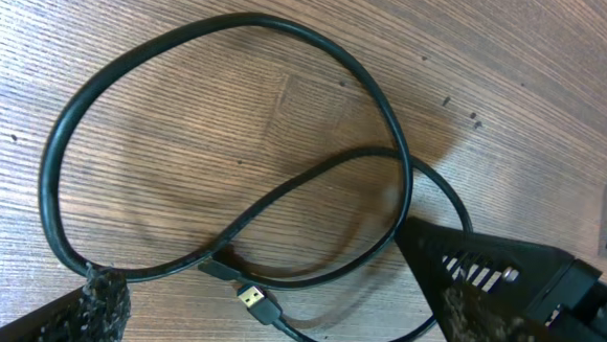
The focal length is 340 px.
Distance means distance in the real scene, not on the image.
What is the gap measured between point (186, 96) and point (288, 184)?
0.232 feet

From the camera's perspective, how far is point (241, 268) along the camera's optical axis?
196 mm

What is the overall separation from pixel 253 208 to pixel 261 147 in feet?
0.11

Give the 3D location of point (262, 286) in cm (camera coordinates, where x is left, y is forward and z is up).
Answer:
(2.5, 20.3, -6.9)

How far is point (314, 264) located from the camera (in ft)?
0.71

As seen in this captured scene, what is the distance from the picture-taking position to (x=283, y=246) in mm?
203

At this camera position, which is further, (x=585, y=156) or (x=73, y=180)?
(x=585, y=156)

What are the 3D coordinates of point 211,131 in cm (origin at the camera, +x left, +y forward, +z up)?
(4.6, 16.7, 2.0)

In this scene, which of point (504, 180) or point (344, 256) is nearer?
point (344, 256)

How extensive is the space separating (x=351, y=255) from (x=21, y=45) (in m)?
0.20

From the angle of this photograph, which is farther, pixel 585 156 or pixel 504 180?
pixel 585 156

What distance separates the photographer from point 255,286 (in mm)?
201

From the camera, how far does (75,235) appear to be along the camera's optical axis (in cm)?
15.7

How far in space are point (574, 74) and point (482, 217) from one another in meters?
0.12

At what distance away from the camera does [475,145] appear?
23.7cm

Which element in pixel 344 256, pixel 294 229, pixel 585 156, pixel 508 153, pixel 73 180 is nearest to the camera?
pixel 73 180

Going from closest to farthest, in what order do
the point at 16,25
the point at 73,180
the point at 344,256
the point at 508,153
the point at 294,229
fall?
the point at 16,25 → the point at 73,180 → the point at 294,229 → the point at 344,256 → the point at 508,153

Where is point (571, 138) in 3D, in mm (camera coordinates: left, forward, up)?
(-212, 273, 26)

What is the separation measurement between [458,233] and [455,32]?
0.12 meters

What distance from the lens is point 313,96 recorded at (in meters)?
0.18

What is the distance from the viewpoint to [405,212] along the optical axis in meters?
0.22

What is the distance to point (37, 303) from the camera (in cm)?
16.0

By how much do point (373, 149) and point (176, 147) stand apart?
4.36 inches
